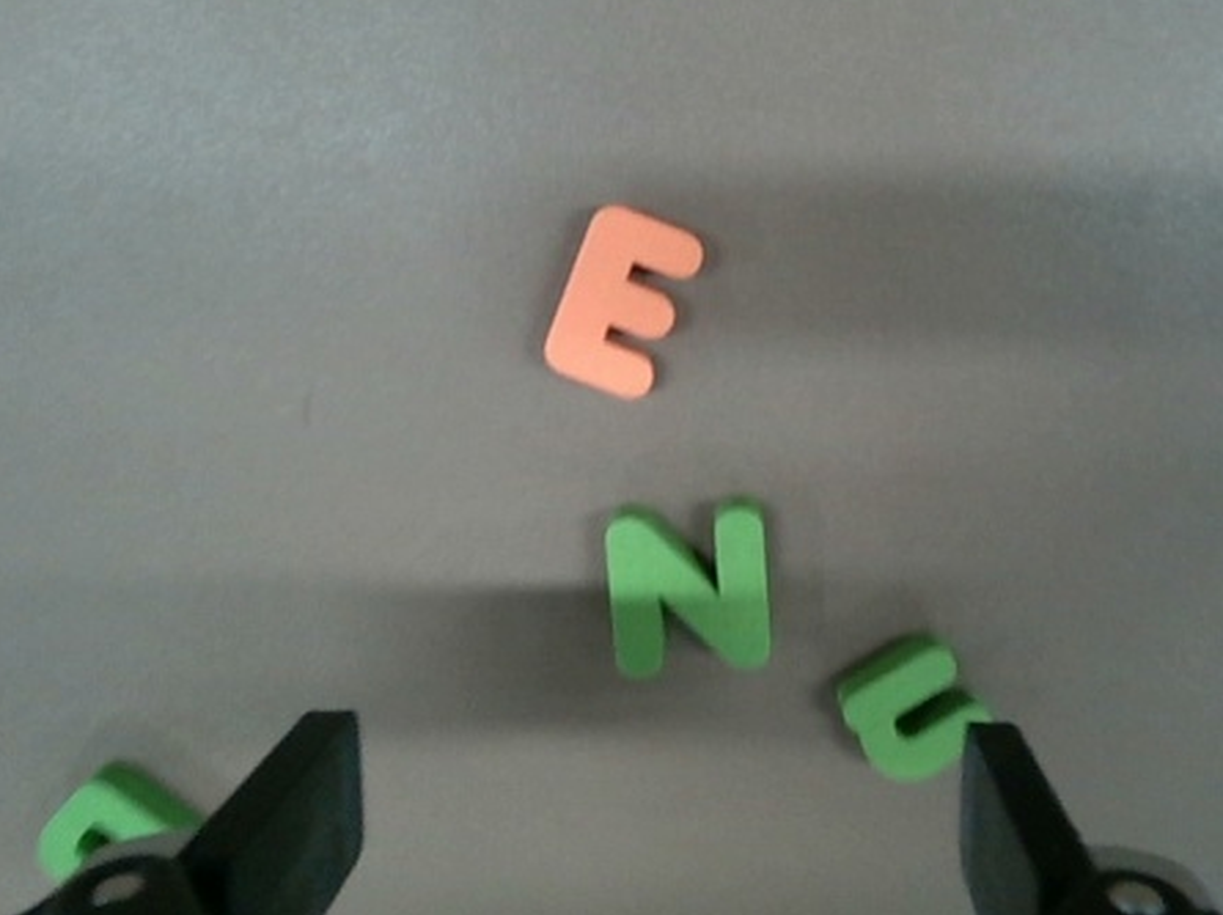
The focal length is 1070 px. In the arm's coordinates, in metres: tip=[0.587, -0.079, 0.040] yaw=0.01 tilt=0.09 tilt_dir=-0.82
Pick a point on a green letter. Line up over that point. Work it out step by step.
Green letter: pixel (655, 572)
Going straight down, the gripper lands at: (661, 664)
Gap right in the picture: about -0.001 m
Gap up in the picture: about 0.018 m
Picture right, in the arm's axes = (cos(yaw), sin(yaw)) = (cos(0.01), sin(0.01)) = (1.000, 0.010)
Picture up, in the arm's axes = (-sin(yaw), cos(yaw)) = (-0.010, 1.000)
Move = gap right * picture right + gap up * picture up = -0.001 * (1.000, 0.010) + 0.018 * (-0.010, 1.000) = (-0.001, 0.018) m
New position = tip + move = (0.587, -0.079) + (-0.001, 0.018) = (0.586, -0.061) m
Distance to move = sqrt((-0.001)^2 + 0.018^2) = 0.018 m
Lined up already (within 0.02 m)? 0.018 < 0.02, so yes
